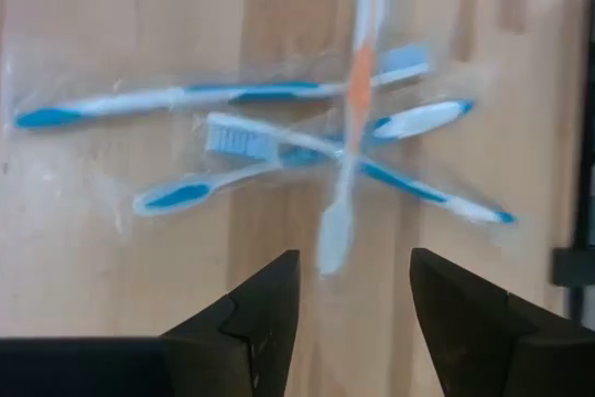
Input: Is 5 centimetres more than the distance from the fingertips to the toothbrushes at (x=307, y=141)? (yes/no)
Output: No.
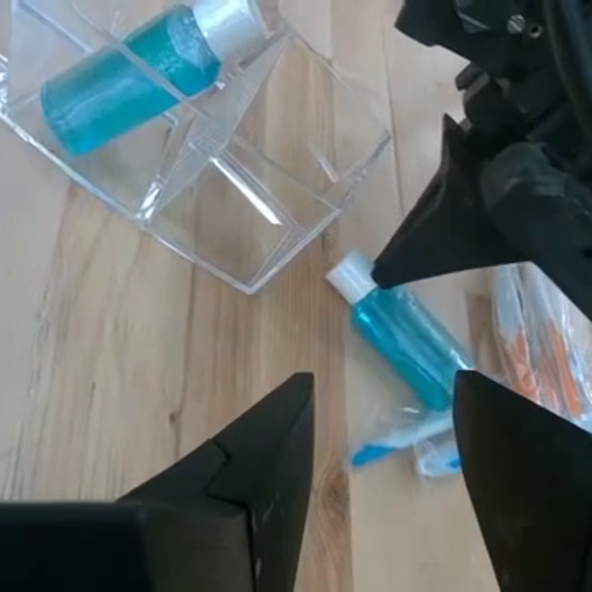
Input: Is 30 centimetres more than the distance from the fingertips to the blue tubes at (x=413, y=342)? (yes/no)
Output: Yes.
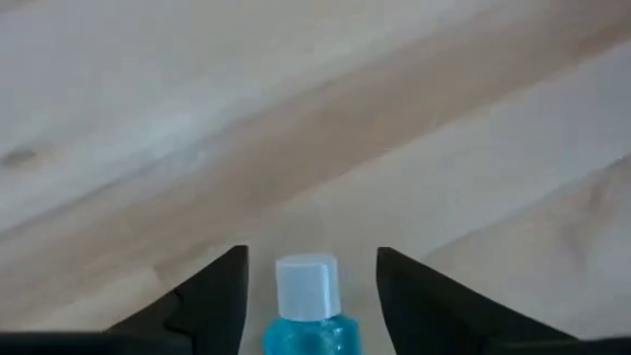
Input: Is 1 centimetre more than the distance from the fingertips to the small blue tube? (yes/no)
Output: No.
